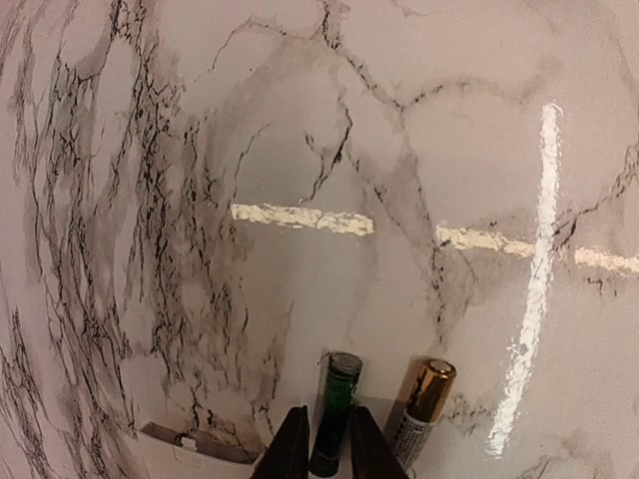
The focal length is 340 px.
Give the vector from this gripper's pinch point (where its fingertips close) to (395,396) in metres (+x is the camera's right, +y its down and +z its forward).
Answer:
(0.020, -0.008, 0.000)

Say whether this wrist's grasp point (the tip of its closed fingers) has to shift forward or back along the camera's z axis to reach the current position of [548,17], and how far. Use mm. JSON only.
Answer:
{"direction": "back", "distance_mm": 17}

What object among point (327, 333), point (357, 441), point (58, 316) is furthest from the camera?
point (58, 316)

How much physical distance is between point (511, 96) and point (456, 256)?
0.050 meters

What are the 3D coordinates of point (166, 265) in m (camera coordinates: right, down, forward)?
(-0.056, 0.007, 0.110)

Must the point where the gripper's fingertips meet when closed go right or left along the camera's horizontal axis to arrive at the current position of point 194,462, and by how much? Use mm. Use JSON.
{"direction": "left", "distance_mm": 50}

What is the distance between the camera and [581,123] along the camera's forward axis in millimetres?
76

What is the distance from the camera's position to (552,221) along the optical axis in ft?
0.265

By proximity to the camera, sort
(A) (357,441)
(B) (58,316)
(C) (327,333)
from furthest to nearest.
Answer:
(B) (58,316)
(C) (327,333)
(A) (357,441)

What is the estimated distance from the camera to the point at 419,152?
0.089 m

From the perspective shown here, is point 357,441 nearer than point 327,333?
Yes

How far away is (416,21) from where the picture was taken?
0.086 meters

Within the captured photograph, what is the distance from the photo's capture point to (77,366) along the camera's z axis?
0.419 feet

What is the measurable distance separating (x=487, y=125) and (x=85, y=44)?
0.185m

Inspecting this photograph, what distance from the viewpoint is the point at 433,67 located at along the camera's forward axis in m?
0.086

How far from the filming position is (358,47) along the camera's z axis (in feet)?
0.298

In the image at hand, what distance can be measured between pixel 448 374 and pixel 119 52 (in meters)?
0.177

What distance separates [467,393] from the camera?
88mm

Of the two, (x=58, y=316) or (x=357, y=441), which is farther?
(x=58, y=316)

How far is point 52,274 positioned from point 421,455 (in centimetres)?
17.8

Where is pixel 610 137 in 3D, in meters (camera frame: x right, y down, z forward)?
(0.087, -0.034, 0.074)

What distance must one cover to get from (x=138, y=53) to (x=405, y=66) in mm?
109

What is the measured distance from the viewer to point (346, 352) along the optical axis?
9.6 centimetres

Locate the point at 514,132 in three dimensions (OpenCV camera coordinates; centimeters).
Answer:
(5.4, -3.3, 8.2)

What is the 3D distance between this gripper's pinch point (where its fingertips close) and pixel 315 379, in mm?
14

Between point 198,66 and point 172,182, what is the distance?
1.71 inches
